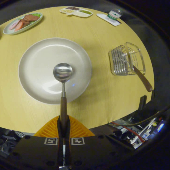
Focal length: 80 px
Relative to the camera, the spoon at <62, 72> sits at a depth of 19.0 cm.
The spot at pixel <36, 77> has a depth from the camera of 20.7 cm.
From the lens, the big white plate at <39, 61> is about 20.7 cm away.
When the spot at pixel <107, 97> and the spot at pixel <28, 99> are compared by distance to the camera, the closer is the spot at pixel <28, 99>.
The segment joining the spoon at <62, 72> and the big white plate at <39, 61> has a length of 10.1 cm.
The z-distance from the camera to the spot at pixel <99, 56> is 26.8 cm.
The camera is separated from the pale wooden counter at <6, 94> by 17.4 cm.
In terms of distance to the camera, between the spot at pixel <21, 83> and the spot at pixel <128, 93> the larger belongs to the spot at pixel <128, 93>.
